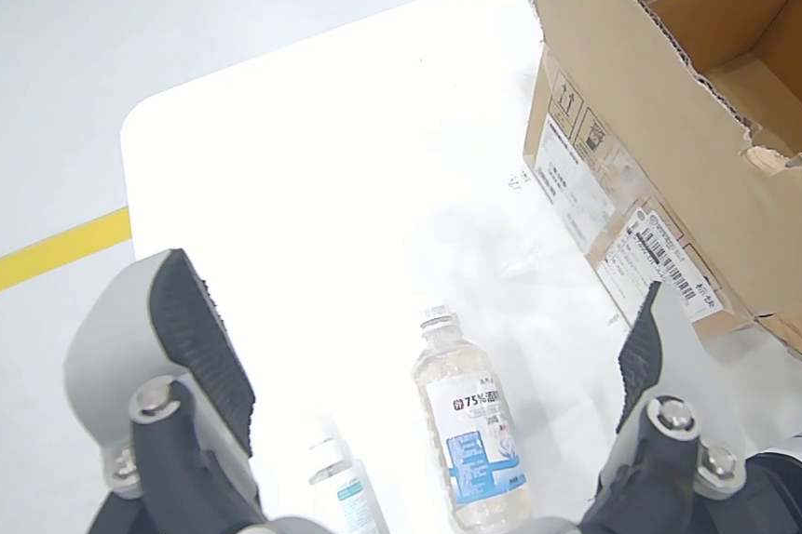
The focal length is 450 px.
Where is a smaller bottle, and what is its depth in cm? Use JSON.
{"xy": [344, 507], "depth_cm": 34.8}
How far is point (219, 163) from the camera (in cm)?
49.9
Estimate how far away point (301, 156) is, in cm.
49.5
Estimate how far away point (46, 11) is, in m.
1.591
